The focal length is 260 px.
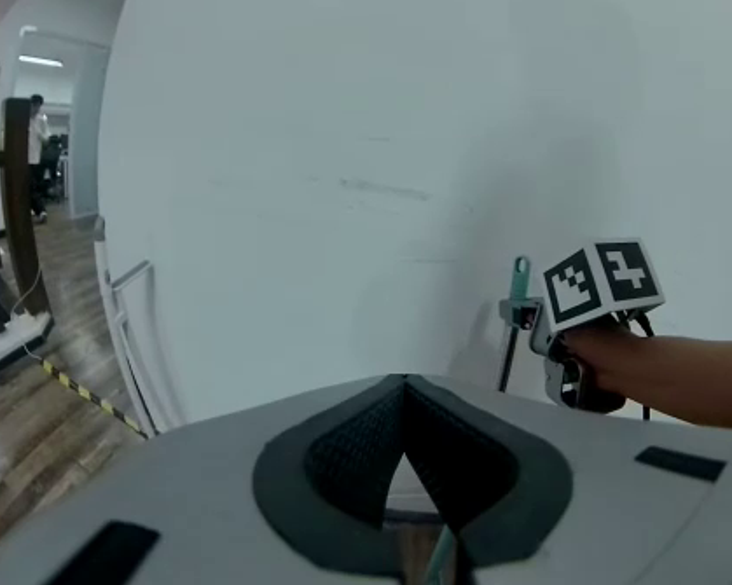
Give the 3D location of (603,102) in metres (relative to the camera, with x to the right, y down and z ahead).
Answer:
(0.365, -0.284, 0.242)

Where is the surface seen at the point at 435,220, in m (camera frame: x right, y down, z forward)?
(0.106, -0.108, 0.380)

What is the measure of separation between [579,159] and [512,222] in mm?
151

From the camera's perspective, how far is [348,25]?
0.886 feet

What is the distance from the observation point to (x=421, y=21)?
0.824 ft

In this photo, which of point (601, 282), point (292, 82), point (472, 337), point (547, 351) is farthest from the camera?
point (472, 337)

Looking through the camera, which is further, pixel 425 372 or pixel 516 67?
pixel 425 372

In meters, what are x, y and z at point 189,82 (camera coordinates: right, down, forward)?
(-0.331, -0.354, 0.340)

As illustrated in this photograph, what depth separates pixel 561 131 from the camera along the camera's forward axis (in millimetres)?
283

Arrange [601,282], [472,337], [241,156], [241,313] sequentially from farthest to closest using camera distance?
1. [241,313]
2. [472,337]
3. [241,156]
4. [601,282]

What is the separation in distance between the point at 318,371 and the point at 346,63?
1.825ft

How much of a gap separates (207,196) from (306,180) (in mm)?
202

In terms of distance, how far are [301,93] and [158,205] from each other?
0.37m

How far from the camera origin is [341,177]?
377mm

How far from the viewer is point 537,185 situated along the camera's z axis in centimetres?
32.7

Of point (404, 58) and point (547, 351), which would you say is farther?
point (404, 58)

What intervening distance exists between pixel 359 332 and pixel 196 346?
41.6 centimetres

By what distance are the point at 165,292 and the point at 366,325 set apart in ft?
1.55

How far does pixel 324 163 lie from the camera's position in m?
0.37

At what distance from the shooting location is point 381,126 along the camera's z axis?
0.33 m

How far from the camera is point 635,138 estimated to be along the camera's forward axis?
0.25 meters

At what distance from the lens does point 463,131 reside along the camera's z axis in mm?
315

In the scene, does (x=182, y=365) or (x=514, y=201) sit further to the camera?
(x=182, y=365)
